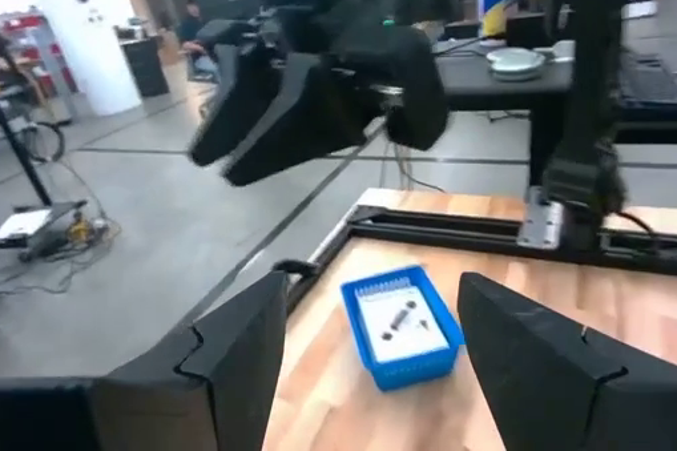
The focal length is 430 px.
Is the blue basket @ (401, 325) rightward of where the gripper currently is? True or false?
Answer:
True.
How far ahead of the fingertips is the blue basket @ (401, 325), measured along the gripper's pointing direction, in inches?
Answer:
13.8 inches.
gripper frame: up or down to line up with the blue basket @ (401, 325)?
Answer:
Down.
